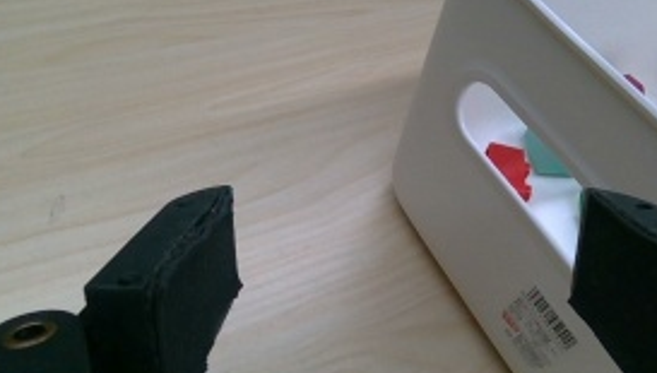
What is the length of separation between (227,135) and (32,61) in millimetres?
123

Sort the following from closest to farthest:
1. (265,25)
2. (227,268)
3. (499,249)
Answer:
(227,268) < (499,249) < (265,25)

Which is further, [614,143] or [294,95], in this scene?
[294,95]

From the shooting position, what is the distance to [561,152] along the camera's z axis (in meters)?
0.158

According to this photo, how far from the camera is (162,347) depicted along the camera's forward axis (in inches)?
2.68

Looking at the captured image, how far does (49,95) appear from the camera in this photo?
0.299 meters

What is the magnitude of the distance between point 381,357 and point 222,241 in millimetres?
162

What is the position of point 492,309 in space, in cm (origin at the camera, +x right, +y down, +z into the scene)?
(7.1, 5.3, 21.9)

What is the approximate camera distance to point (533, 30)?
0.509ft

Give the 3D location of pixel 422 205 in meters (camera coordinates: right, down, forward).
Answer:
(0.045, 0.009, 0.248)

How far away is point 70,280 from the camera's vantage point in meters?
0.234

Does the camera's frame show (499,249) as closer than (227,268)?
No

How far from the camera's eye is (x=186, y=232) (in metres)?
0.081

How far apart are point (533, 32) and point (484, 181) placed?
0.203ft

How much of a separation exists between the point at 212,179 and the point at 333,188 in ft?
0.210

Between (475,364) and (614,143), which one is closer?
(614,143)

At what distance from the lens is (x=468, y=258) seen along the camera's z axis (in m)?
0.225

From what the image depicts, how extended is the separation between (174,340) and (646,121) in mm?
123

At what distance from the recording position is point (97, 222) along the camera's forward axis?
25.4 cm

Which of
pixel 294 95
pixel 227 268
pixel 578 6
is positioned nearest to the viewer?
pixel 227 268

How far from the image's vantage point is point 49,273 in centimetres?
23.5

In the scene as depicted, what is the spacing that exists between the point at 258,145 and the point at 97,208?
0.291ft

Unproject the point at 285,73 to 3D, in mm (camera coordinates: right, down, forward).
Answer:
(-27, -72, 337)
